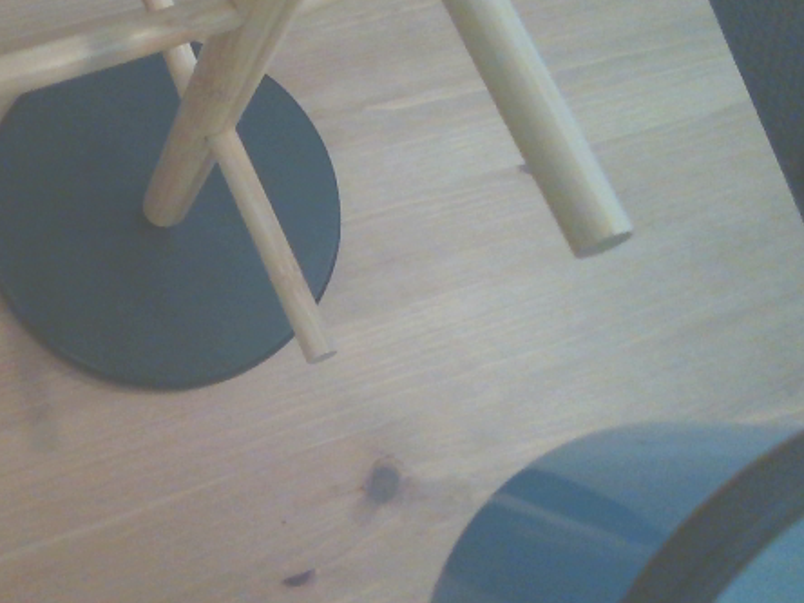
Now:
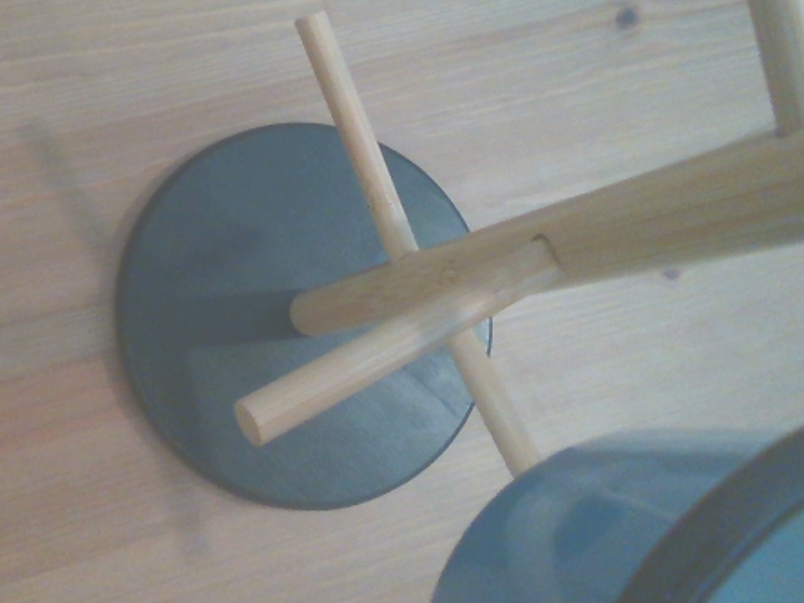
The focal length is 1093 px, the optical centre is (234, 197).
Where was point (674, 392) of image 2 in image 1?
[536, 277]
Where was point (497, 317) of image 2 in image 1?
[361, 212]
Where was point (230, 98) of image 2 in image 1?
[100, 22]
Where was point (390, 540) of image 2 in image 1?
[261, 419]
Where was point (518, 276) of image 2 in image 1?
[210, 15]
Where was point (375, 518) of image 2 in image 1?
[247, 399]
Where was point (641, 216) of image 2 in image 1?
out of view
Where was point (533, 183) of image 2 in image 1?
[392, 90]
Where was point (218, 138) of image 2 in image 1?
hidden
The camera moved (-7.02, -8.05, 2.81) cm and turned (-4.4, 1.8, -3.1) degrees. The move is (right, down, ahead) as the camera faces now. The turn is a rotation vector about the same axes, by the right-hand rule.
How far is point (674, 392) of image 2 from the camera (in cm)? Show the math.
In image 1: (536, 277)
Lens distortion: small
Corrected for the turn = (536, 277) rotated by (4.4, -1.8, 3.1) degrees = (496, 208)
Disparity in y = 208 − 392 = -184 px
Pixels from centre = 208 − 197 = 11 px
Depth = (focal length × move down − pixels from centre × move ahead) / disparity = (1093 × (-8.05) − 11 × 2.81) / (-184) = (-8798.65 − 30.91) / (-184) = -8829.56 / (-184) = 48.0 cm
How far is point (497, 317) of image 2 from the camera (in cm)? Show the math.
In image 1: (361, 212)
Lens distortion: small
Corrected for the turn = (361, 212) rotated by (4.4, -1.8, 3.1) degrees = (328, 134)
Disparity in y = 134 − 317 = -183 px
Pixels from centre = 134 − 197 = -63 px
Depth = (focal length × move down − pixels from centre × move ahead) / disparity = (1093 × (-8.05) − (-63) × 2.81) / (-183) = (-8798.65 − (-177.03)) / (-183) = -8621.62 / (-183) = 47.1 cm
